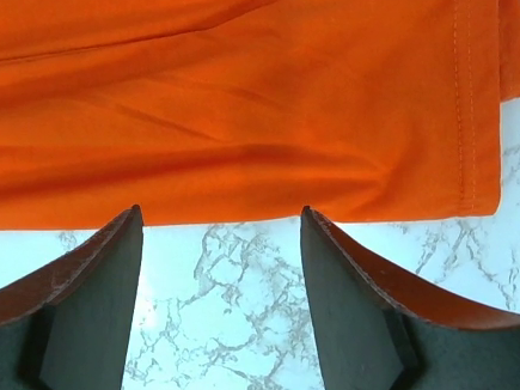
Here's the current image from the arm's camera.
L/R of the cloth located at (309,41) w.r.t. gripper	right
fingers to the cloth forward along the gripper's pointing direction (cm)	9.9
